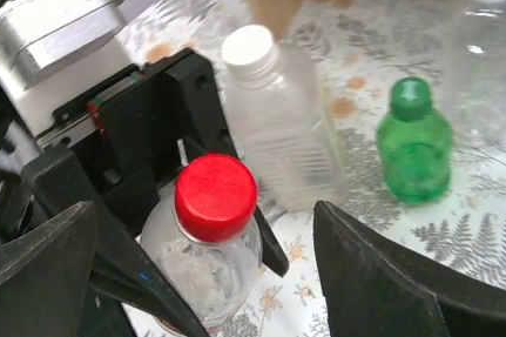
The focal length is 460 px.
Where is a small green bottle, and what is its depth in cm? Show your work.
Pixel: (416, 141)
Edge pixels: (377, 148), (451, 133)
Apparent span = sqrt((451 - 377)^2 + (148 - 133)^2) = 76 px
Actual span: about 6.0 cm
Distance from the camera = focal length * actual span / apparent span = 460 * 6.0 / 76 = 36.3 cm
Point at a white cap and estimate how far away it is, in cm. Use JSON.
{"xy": [249, 51], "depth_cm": 34.0}
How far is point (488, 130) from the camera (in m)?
0.441
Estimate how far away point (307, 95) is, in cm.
36.5
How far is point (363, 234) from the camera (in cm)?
11.1
